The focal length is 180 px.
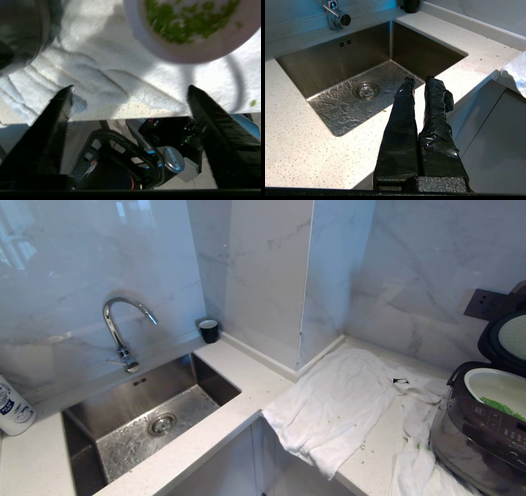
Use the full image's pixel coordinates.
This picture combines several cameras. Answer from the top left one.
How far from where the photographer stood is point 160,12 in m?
0.19

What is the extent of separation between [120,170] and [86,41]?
21.4cm

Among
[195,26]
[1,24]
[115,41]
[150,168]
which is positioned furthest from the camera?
[150,168]

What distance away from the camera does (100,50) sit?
244mm

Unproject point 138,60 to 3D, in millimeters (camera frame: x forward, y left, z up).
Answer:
(236, -9, 50)

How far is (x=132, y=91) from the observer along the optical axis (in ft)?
0.85

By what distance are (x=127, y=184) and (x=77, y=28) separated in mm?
254

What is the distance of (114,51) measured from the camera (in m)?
0.24

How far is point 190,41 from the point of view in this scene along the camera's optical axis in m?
0.19

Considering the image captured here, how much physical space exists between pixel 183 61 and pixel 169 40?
0.04 metres

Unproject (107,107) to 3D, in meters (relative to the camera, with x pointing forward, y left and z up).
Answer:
(0.306, 0.041, -0.017)

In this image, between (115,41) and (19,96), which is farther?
(19,96)

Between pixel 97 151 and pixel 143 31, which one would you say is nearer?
pixel 143 31

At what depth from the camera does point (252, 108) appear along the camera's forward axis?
0.716ft

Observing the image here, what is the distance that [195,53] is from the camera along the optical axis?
18.6 centimetres

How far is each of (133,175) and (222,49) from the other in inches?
9.25

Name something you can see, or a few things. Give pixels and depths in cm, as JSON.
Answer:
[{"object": "pale bowl", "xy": [188, 55], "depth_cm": 18.5}, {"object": "white towel", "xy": [111, 62], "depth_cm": 24.8}]

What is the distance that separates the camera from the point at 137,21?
0.19 m
